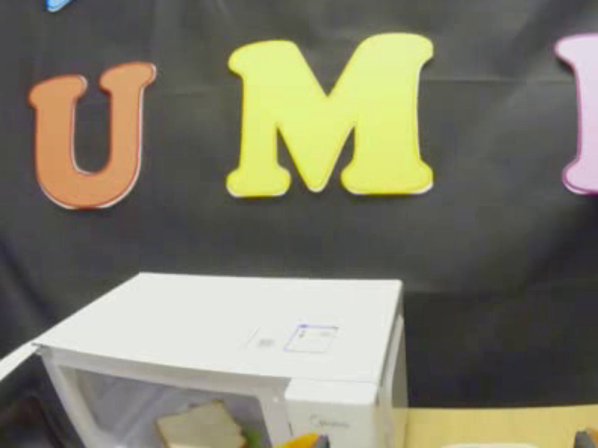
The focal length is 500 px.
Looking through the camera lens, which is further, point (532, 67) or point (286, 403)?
point (532, 67)

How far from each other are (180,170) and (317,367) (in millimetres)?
567

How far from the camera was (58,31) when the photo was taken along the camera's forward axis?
0.821 meters

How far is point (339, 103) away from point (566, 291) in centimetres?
52.4

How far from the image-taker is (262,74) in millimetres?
825

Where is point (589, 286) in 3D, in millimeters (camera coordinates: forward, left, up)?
(687, -471, -115)

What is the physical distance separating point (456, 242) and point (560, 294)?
204 mm

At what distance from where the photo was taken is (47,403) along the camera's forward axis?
1.584 ft

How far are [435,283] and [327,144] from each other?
321 millimetres

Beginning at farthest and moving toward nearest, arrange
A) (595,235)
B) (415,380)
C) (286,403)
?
1. (415,380)
2. (595,235)
3. (286,403)

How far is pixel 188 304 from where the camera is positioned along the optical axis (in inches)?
24.05

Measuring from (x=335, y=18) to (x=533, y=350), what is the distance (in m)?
0.741

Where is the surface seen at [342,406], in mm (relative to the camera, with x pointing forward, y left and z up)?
(381, -30, -172)

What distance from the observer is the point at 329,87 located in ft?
2.625

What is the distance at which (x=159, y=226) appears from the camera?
0.899m

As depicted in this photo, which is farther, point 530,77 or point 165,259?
point 165,259

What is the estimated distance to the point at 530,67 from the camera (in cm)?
68.4

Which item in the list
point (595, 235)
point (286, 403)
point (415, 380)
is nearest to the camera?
point (286, 403)

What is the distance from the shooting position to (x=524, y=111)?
0.693 meters

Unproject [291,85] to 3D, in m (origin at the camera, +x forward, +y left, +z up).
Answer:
(0.815, 0.023, 0.269)

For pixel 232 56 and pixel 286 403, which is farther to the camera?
pixel 232 56

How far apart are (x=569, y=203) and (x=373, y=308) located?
1.269 feet

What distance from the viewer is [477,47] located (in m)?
0.711
